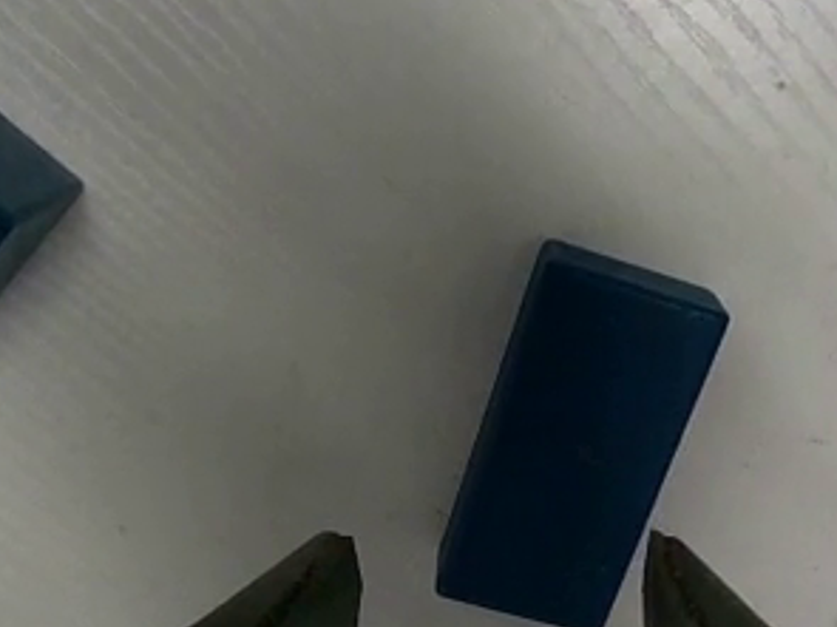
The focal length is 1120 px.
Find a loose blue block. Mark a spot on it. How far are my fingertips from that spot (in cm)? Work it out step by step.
Where the fingertips would meet: at (498, 563), depth: about 14.9 cm
Loose blue block: at (583, 432), depth: about 17.5 cm
Ahead = object depth - fingertip depth = 17.5 - 14.9 = 2.6 cm
Right of the fingertips: about 1.2 cm
Down from the fingertips: about -1.8 cm
Total distance = sqrt(ahead^2 + right^2 + down^2) = sqrt(2.6^2 + 1.2^2 + (-1.8)^2) = 3.4 cm
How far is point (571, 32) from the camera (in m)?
0.163
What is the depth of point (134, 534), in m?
0.192
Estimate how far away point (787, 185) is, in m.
0.174
